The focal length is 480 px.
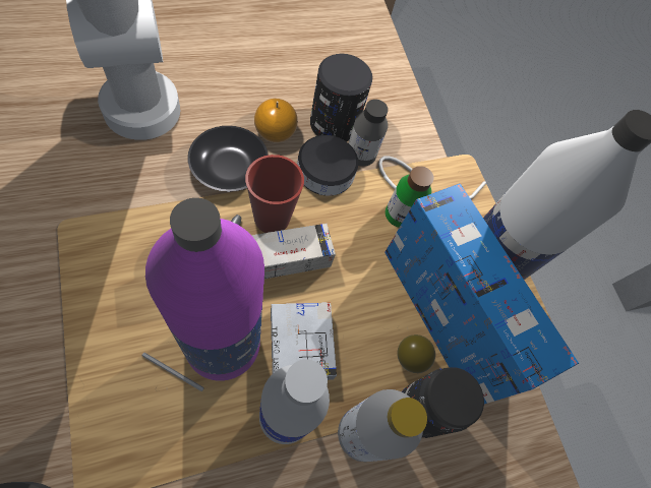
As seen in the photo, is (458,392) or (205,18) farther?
(205,18)

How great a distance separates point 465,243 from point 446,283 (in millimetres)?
51

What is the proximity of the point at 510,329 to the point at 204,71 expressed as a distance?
581 millimetres

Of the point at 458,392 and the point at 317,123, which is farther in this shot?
the point at 317,123

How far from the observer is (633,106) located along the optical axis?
2211mm

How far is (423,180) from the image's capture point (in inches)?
23.36

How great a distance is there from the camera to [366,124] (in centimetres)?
64.1

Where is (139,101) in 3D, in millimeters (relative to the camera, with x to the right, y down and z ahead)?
(-247, -190, 638)

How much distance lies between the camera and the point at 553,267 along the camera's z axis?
1.776m

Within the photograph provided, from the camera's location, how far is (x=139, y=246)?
0.608 metres

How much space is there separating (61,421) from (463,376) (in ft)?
1.396

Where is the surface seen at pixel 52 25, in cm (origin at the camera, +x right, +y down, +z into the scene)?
(-42.4, -33.9, 74.5)

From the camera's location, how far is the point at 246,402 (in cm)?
54.6

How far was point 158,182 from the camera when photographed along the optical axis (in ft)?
2.142

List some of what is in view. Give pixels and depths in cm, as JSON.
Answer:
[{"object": "bottle", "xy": [569, 192], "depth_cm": 42.7}, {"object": "box", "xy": [475, 297], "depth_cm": 48.6}, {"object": "bowl", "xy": [225, 157], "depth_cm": 67.9}, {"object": "can", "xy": [328, 165], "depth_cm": 65.9}]

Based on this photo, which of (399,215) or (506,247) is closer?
(506,247)

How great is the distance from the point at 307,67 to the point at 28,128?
0.418 metres

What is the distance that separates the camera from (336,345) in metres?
0.589
